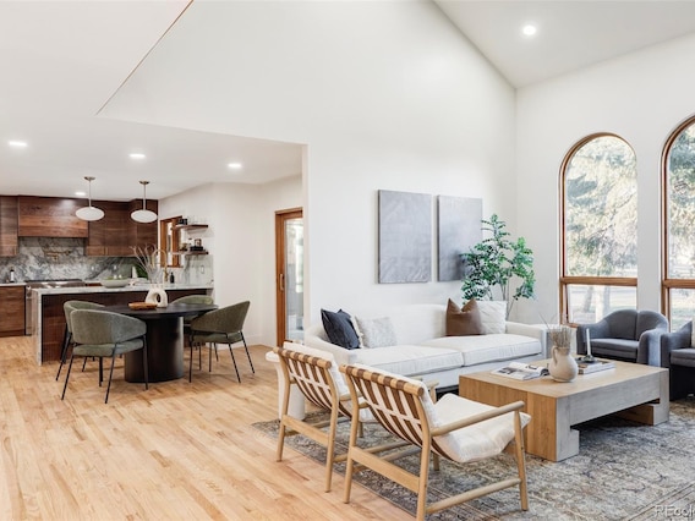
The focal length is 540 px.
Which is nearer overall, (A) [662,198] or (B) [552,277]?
(A) [662,198]

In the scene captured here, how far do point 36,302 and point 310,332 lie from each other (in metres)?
4.21

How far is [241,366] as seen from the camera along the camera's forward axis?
6.57m

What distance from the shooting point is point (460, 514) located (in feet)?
8.94

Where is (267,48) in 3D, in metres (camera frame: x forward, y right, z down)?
(5.16, -0.77, -2.04)

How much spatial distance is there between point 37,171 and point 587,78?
7.10m

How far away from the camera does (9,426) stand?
4179 millimetres

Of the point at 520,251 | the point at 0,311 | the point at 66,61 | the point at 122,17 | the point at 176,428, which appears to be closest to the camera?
the point at 122,17

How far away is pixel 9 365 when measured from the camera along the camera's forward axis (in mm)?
6598

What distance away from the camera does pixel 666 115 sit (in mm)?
5782

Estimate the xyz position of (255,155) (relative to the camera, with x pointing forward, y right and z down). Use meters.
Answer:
(5.95, -1.03, -1.16)

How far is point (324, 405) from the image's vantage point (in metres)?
3.25

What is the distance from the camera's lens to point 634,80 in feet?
20.0

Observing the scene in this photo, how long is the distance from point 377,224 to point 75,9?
152 inches

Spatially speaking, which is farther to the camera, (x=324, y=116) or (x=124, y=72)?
(x=324, y=116)

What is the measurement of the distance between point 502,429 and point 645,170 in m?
4.43

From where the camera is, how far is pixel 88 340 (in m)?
5.00

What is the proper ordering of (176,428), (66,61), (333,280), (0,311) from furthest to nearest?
(0,311) > (333,280) > (176,428) > (66,61)

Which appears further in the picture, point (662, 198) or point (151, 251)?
point (151, 251)

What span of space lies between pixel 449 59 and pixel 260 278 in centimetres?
408

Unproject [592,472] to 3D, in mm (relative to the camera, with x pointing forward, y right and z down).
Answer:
(3244, 1477, 1278)

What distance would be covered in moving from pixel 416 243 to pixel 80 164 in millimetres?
4185

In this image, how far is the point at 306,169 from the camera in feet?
17.8
